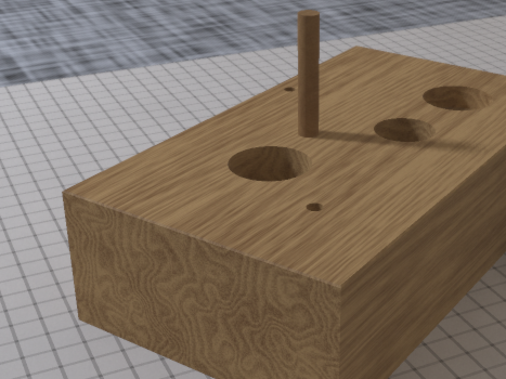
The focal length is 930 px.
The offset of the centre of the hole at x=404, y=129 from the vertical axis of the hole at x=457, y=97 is 3.8cm.
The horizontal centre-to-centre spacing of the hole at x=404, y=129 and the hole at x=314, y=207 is 6.5cm.
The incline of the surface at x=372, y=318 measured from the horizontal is 90°.
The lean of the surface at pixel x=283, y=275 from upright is 0°.
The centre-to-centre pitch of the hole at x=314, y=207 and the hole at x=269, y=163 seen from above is 3.3cm.
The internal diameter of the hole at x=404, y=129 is 2.1cm.
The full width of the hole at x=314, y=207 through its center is 0.5cm.
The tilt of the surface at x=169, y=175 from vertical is 90°.
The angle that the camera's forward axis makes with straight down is 64°.
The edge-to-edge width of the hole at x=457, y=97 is 2.6cm.
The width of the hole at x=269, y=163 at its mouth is 2.6cm.
